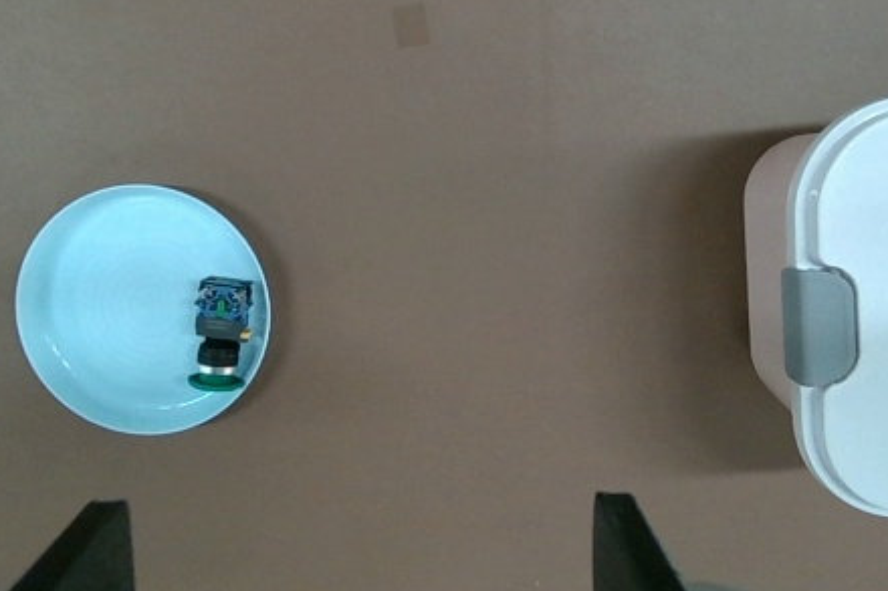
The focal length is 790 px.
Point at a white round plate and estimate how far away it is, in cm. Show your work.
Pixel: (112, 271)
Endpoints: (17, 310), (269, 310)
Apparent size = 269 − 17 = 252 px
Actual size ≈ 18.5 cm
Depth = focal length × actual size ÷ apparent size = 790 × 18.5 ÷ 252 = 58.0 cm
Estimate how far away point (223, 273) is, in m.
0.575
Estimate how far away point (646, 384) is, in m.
0.582
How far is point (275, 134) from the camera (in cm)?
56.6
